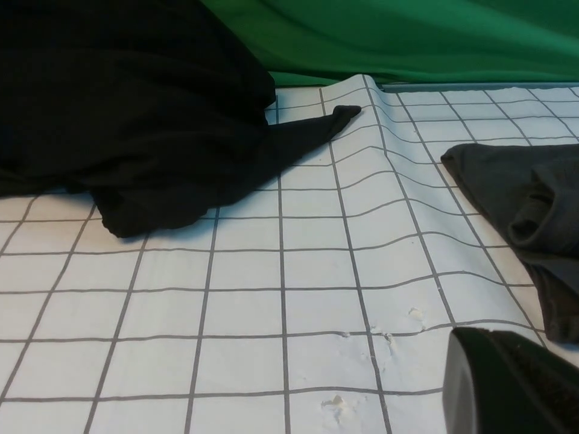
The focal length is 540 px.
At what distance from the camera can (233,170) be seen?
41.0 centimetres

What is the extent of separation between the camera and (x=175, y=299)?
329 millimetres

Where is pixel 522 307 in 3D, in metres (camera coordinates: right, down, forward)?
(0.138, 0.053, 0.324)

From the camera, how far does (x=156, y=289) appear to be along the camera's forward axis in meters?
0.336

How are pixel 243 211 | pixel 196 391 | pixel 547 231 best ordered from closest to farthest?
pixel 196 391, pixel 547 231, pixel 243 211

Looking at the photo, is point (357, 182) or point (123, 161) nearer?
point (123, 161)

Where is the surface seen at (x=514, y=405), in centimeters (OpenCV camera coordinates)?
(3.7, 3.1, 9.0)

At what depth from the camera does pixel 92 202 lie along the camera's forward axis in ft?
1.368

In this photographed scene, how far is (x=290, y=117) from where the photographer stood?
545 mm

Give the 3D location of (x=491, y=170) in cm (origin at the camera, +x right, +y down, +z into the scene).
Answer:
(16.1, -3.7, 43.9)

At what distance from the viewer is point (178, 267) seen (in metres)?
0.354

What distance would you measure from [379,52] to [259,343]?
0.417 meters

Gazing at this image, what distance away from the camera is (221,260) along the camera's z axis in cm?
36.0

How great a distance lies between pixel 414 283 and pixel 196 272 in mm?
138

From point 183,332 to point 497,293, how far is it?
18.8 cm

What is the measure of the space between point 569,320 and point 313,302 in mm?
138

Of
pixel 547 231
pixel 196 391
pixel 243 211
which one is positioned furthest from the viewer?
pixel 243 211

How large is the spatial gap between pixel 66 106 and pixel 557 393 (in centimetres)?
37.3

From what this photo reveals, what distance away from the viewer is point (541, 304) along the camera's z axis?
31.7cm

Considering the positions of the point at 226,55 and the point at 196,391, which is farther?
the point at 226,55

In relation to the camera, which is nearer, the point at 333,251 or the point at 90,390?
the point at 90,390

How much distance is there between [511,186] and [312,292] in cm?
18.7

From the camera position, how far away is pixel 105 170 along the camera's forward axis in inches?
14.24
